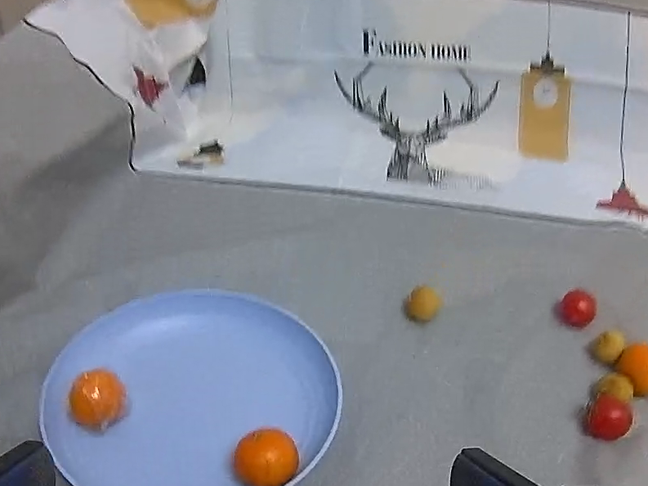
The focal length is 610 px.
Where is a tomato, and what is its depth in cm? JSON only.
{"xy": [578, 305], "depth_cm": 44.3}
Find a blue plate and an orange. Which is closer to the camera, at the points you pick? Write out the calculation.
Blue plate: at (211, 368), depth ≈ 43.2 cm
Orange: at (265, 460), depth ≈ 34.5 cm
Depths: 34.5 < 43.2
Closer: orange
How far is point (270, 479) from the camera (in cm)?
34.3
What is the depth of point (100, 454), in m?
0.38
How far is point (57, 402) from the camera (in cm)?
39.6
